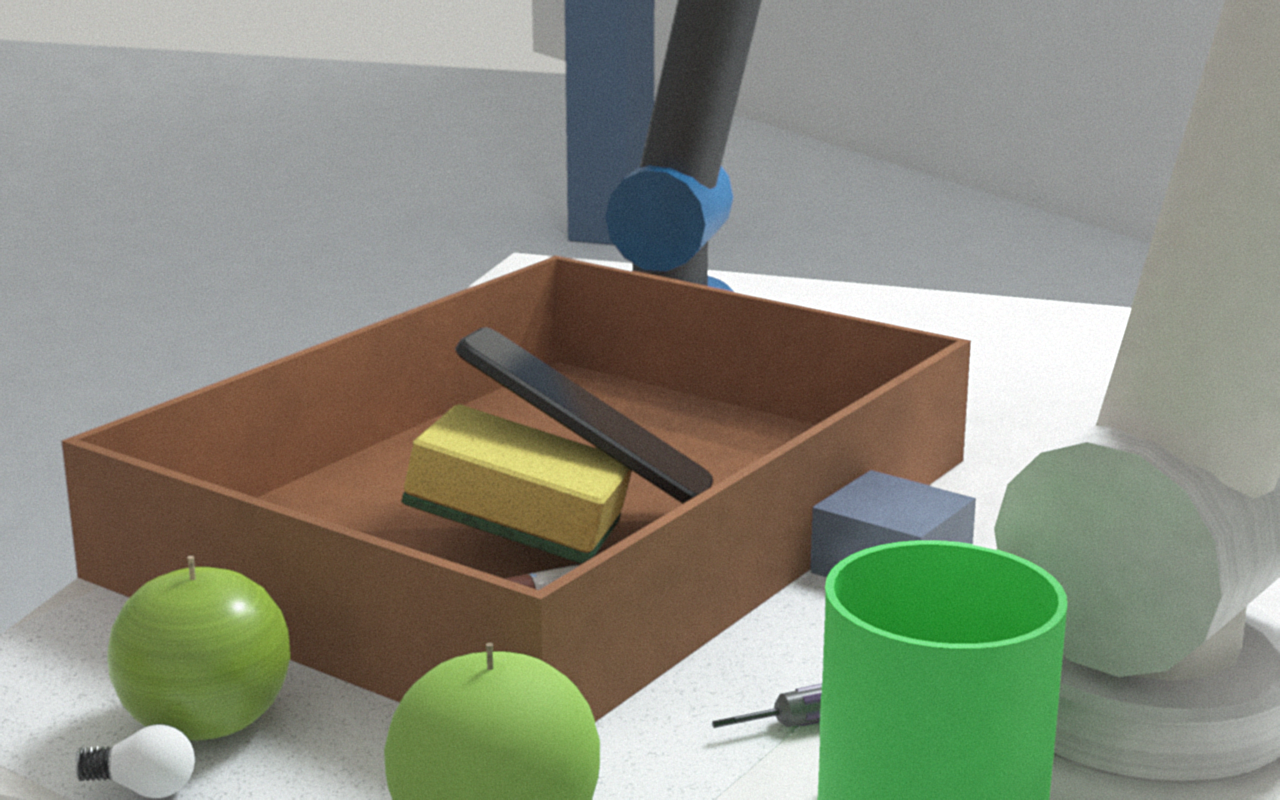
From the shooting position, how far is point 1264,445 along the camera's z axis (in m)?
0.736

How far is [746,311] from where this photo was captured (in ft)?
3.744

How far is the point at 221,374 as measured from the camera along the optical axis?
3082 mm

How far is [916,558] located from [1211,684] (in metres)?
0.139

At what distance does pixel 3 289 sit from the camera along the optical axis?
352.4 cm

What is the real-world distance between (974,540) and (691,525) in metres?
0.212

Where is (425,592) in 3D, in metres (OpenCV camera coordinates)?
(-0.092, 0.082, 0.796)

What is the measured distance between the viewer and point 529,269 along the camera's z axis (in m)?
1.195

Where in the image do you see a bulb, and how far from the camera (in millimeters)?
(141, 762), 740 millimeters

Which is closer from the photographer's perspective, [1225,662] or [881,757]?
[881,757]

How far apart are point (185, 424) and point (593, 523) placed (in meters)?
0.232

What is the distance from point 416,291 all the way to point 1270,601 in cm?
271.2

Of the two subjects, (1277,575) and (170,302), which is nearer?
(1277,575)

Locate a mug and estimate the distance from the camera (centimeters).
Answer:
(939,692), 67.3 centimeters

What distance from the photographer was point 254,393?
3.325ft

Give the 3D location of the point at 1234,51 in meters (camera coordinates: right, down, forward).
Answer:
(0.218, -0.128, 0.682)

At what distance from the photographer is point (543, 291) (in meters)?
1.212

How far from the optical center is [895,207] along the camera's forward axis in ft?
13.439

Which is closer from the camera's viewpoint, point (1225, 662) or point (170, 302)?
point (1225, 662)
